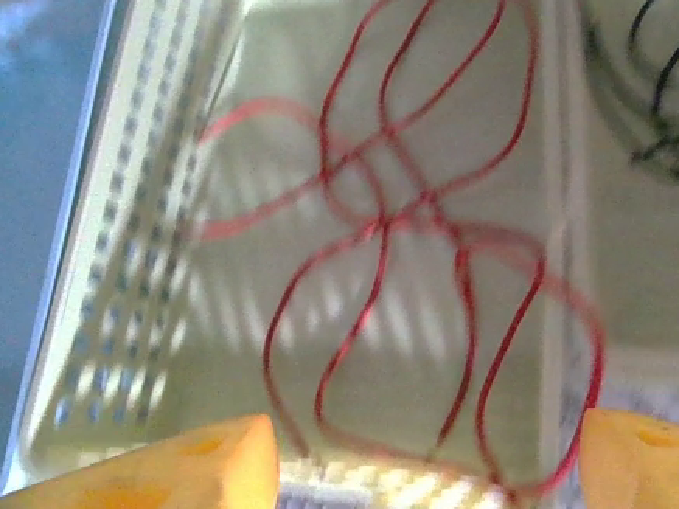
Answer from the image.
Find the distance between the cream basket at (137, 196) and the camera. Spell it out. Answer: two hundred ninety-eight millimetres
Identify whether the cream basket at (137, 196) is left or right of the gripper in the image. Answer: left
